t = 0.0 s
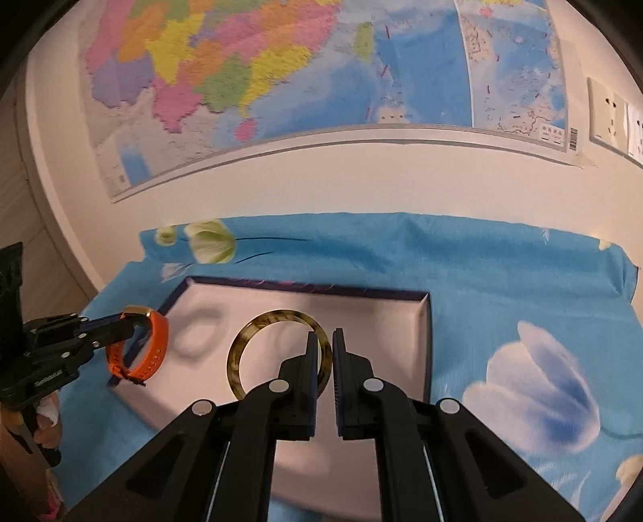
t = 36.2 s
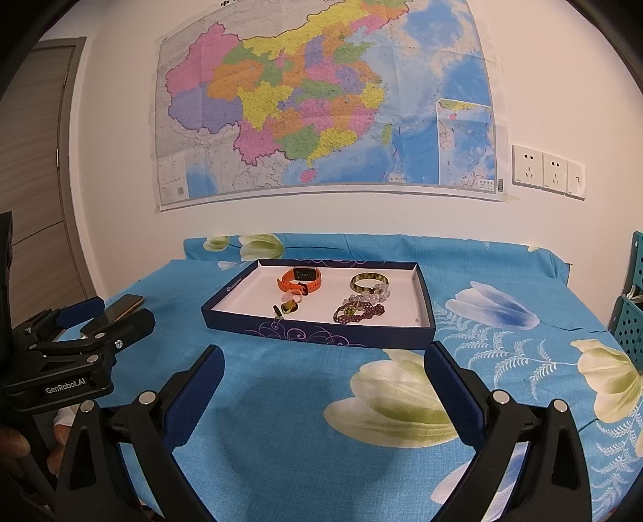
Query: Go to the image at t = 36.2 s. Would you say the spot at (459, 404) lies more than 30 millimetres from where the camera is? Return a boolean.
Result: true
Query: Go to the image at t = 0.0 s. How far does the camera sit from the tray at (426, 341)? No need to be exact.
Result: Depth: 177 millimetres.
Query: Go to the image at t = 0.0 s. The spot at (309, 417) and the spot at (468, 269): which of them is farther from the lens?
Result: The spot at (468, 269), I'd say.
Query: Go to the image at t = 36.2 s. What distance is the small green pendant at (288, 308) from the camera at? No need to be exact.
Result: 346 millimetres.
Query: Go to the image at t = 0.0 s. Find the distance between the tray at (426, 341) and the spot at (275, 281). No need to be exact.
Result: roughly 161 millimetres
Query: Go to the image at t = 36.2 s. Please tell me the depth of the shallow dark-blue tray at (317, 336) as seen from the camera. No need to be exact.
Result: I'd estimate 274 millimetres.
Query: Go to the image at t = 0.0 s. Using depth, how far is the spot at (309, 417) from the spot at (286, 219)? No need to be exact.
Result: About 304 millimetres.
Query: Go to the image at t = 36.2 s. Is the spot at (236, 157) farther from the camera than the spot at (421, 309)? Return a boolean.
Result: true
